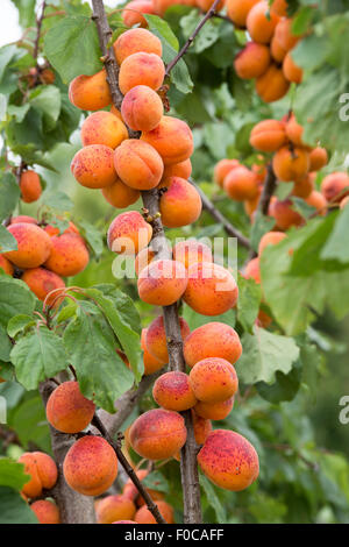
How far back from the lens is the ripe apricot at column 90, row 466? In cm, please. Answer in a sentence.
The estimated depth of the ripe apricot at column 90, row 466 from the camera is 79 centimetres.

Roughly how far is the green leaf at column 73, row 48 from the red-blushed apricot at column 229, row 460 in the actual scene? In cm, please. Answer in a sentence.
The distance of the green leaf at column 73, row 48 from the red-blushed apricot at column 229, row 460 is about 38 centimetres.

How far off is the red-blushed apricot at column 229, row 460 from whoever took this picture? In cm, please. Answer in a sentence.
The red-blushed apricot at column 229, row 460 lies at roughly 77 centimetres from the camera.

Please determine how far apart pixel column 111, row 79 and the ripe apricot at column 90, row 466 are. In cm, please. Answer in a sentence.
The ripe apricot at column 90, row 466 lies at a distance from pixel column 111, row 79 of about 33 centimetres.

